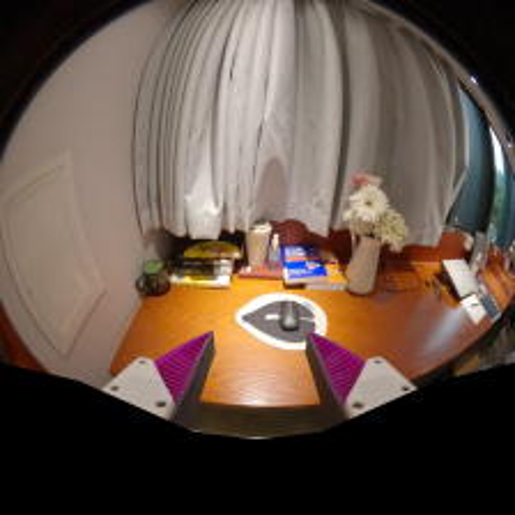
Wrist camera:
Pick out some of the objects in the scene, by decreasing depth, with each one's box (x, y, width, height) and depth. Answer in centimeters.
1. blue book: [280, 244, 49, 41]; 71.7 cm
2. clear spray bottle: [267, 235, 13, 34]; 68.2 cm
3. cream tumbler: [246, 221, 25, 46]; 66.2 cm
4. white flower vase: [345, 237, 37, 57]; 61.8 cm
5. dark green mug: [136, 260, 34, 37]; 58.1 cm
6. black computer mouse: [278, 301, 21, 30]; 54.0 cm
7. white flower: [349, 218, 26, 17]; 53.7 cm
8. white flower: [375, 207, 34, 46]; 48.6 cm
9. white flower: [343, 184, 46, 39]; 48.1 cm

